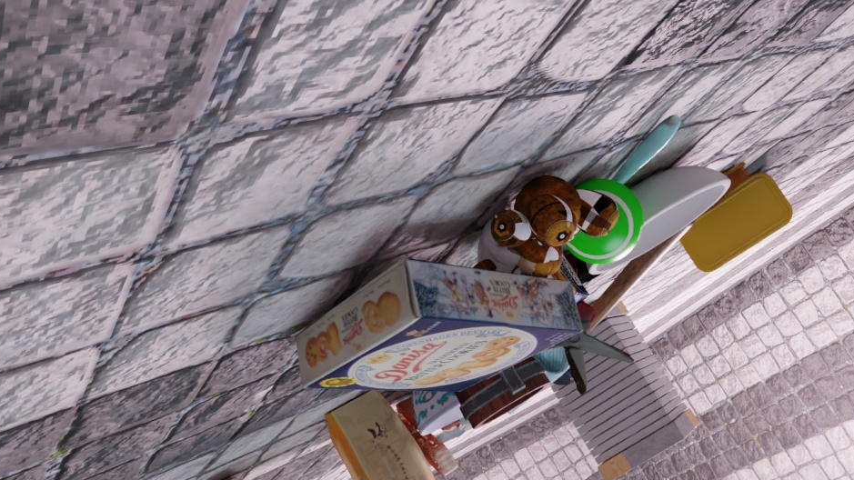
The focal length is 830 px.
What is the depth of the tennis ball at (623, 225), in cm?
63.9
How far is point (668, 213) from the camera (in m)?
0.741
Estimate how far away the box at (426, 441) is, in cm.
103.4
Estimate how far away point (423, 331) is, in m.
0.559
